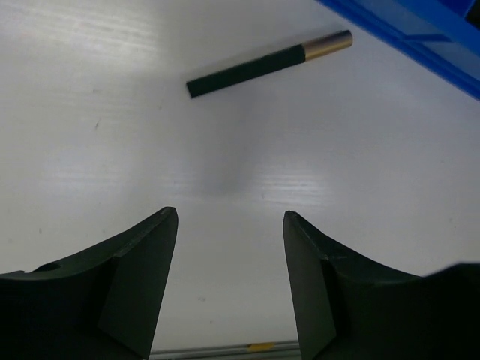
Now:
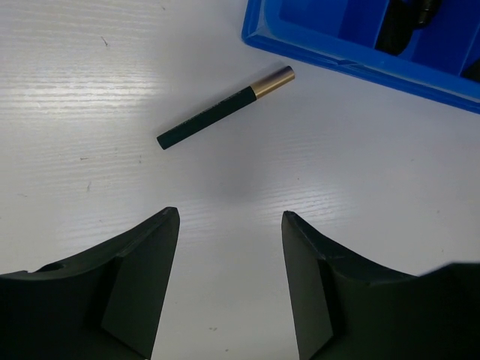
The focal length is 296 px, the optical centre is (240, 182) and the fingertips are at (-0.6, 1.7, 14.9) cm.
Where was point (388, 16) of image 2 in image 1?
out of view
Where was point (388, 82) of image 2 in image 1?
[443, 70]
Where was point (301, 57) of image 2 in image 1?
[366, 22]
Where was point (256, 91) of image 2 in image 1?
[307, 52]
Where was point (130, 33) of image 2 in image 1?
out of view
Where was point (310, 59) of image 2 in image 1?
[374, 27]
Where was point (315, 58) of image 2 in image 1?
[381, 26]
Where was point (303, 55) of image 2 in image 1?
[369, 21]
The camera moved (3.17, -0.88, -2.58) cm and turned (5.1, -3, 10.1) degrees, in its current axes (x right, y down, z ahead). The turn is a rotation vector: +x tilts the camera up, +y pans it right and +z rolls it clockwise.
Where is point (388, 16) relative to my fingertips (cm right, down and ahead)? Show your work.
In image 1: out of view, so can't triangulate
Estimated depth: about 23.1 cm
Right of the camera: about 11.8 cm
Down from the camera: about -13.2 cm
From the fingertips = (right, down, depth) - fingertips = (11.8, -13.2, 23.1) - (-0.6, 1.7, 14.9) = (12.4, -14.9, 8.2) cm
If I closed now, would that point be between the fingertips? no
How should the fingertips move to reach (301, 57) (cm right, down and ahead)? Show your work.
In image 1: (366, 22)
Lens distortion: small
With the camera's turn undone = (366, 22) rotated by (-5.1, 3, -10.1) degrees = (351, 31)
Parallax in x = 351 - 301 = 50 px
Pixels from centre = 351 - 240 = 111 px
Depth = (focal length * move right - pixels from centre * move ahead) / parallax = (296 * 3.17 - 111 * (-2.58)) / 50 = (938.32 - (-286.38)) / 50 = 1224.7 / 50 = 24.5 cm
Right of the camera = (x - centre x) * depth / focal length = (301 - 240) * 24.5 / 296 = 5.0 cm
Down from the camera = (y - centre y) * depth / focal length = (57 - 182) * 24.5 / 296 = -10.3 cm
From the fingertips = (right, down, depth) - fingertips = (5.0, -10.3, 24.5) - (-0.6, 1.7, 14.9) = (5.6, -12.0, 9.6) cm
If I closed now, would that point be between the fingertips? no
